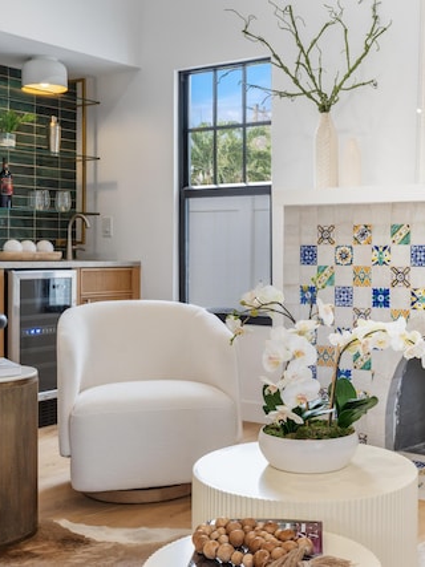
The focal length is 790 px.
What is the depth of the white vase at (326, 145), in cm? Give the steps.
Endpoints: (326, 112), (326, 188)
True span ≈ 38.6 cm
Span in pixels = 188 - 112 = 76 px
Depth = focal length · true span / span in pixels = 790 · 38.6 / 76 = 401.2 cm
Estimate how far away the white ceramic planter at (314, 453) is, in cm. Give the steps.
Endpoints: (257, 442), (358, 446)
True span ≈ 26.8 cm
Span in pixels = √((358 - 257)² + (446 - 442)²) = 101 px
Depth = focal length · true span / span in pixels = 790 · 26.8 / 101 = 209.6 cm
